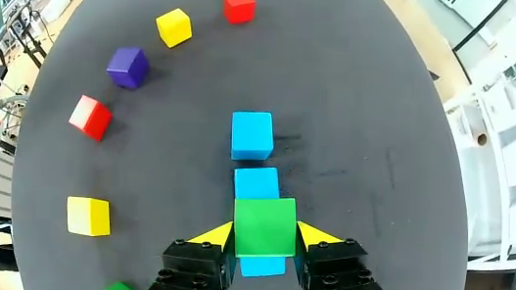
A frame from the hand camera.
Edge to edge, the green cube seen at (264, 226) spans 3 centimeters.
